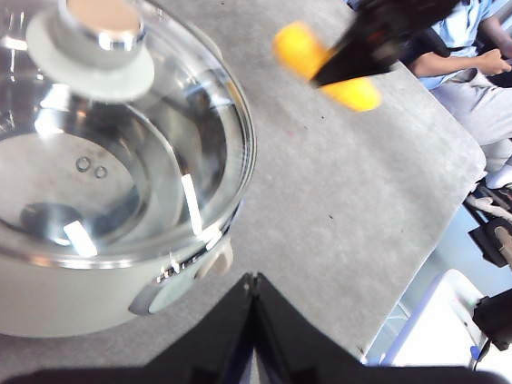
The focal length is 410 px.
I need to line up with the corn at <305, 54>. How far sideways?
Right: 0.053 m

Estimate the straight-line distance from the gripper tips to the pot at <54, 294>.
0.142 m

what depth is the corn at <305, 54> at
0.415 m

Point the gripper at the corn at <305, 54>: going by the camera picture, up or down?
Up

